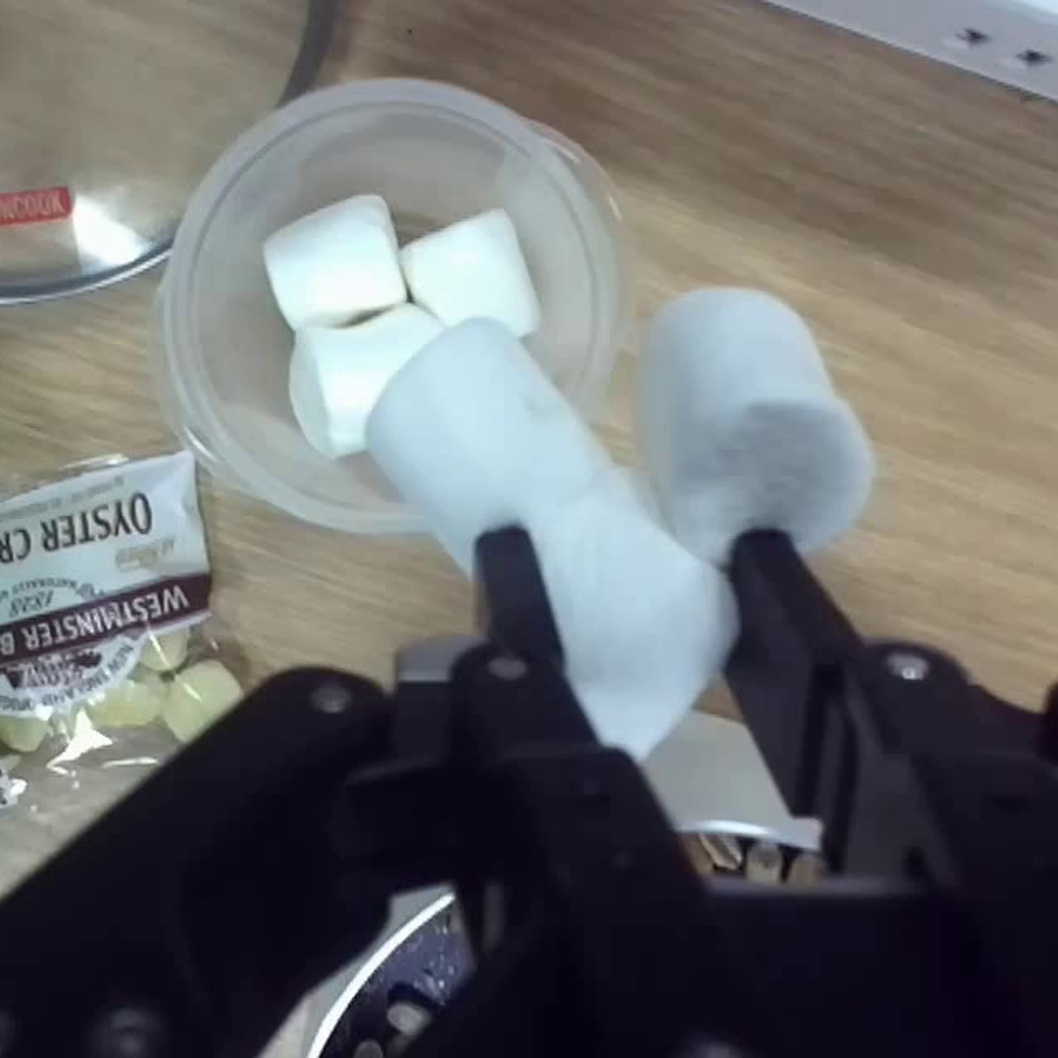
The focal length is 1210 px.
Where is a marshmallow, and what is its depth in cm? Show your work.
Location: (333, 262)
Edges: (271, 288), (397, 243)
Apparent span = √((397 − 271)² + (288 − 243)²) = 134 px
Physical span ≈ 2.7 cm
Distance from the camera = focal length × physical span / apparent span = 1210 × 2.7 / 134 = 24.4 cm
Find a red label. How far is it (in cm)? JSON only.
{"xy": [23, 204], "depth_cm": 28.3}
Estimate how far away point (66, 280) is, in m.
0.29
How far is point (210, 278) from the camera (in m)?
0.24
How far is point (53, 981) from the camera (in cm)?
8.3
